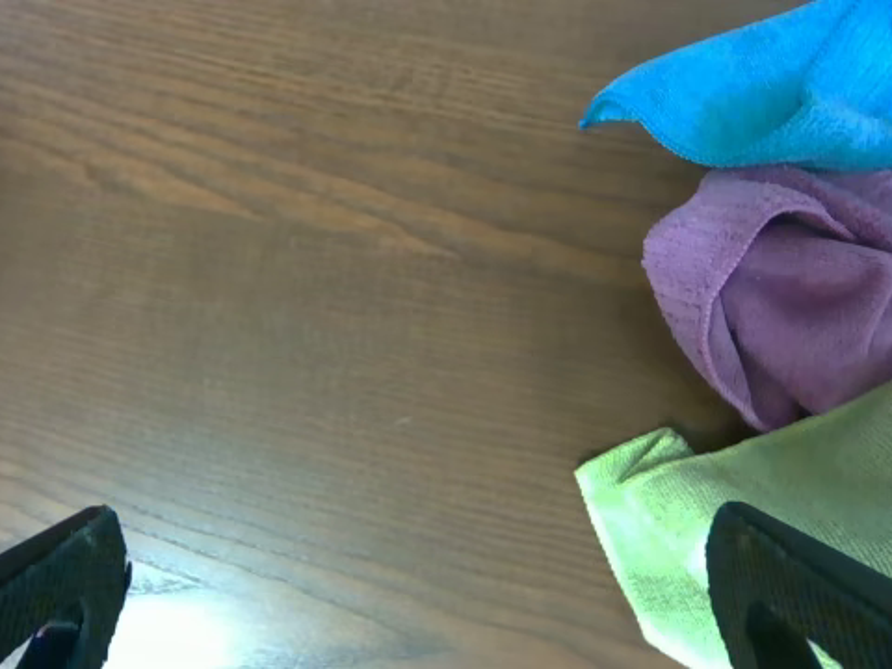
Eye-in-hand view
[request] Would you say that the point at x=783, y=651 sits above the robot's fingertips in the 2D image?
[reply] no
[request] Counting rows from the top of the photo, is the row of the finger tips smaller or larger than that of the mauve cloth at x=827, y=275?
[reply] larger
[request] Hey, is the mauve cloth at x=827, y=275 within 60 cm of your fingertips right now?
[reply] yes
